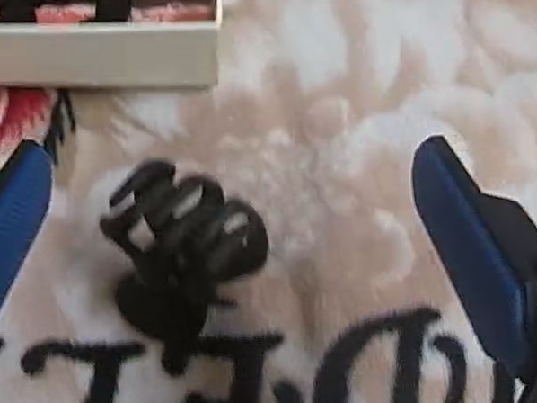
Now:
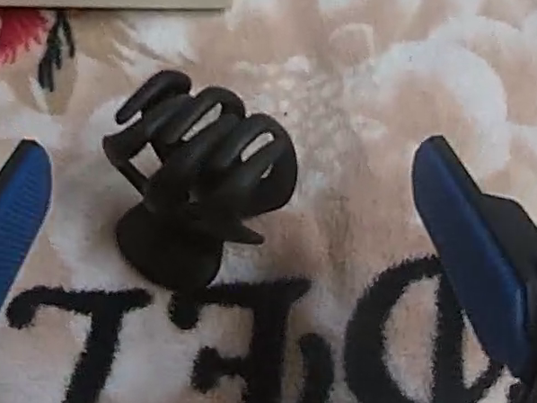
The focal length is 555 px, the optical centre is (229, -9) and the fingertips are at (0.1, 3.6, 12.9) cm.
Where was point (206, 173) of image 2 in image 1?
[191, 246]
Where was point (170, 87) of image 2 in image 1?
[158, 175]
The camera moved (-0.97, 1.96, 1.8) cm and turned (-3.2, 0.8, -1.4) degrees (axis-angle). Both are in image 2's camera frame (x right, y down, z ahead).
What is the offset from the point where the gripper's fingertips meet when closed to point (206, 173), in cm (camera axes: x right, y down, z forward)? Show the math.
In image 1: (191, 246)
Lens distortion: too large to triangulate
Estimated depth ≈ 11.8 cm
Right of the camera = (x − centre x) × depth ÷ focal length = (206 − 229) × 11.8 ÷ 555 = -0.5 cm
Down from the camera = (y − centre y) × depth ÷ focal length = (173 − (-9)) × 11.8 ÷ 555 = 3.9 cm
From the fingertips = (right, down, depth) − fingertips = (-0.5, 3.9, 11.8) − (0.1, 3.6, 12.9) = (-0.6, 0.3, -1.1) cm
Would closing now pinch that exact spot? yes
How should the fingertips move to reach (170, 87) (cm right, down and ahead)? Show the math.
In image 1: (158, 175)
Lens distortion: too large to triangulate
Estimated depth ≈ 14.0 cm
Right of the camera = (x − centre x) × depth ÷ focal length = (170 − 229) × 14.0 ÷ 555 = -1.5 cm
Down from the camera = (y − centre y) × depth ÷ focal length = (87 − (-9)) × 14.0 ÷ 555 = 2.4 cm
From the fingertips = (right, down, depth) − fingertips = (-1.5, 2.4, 14.0) − (0.1, 3.6, 12.9) = (-1.6, -1.2, 1.1) cm
Would closing now pinch that exact spot? maybe
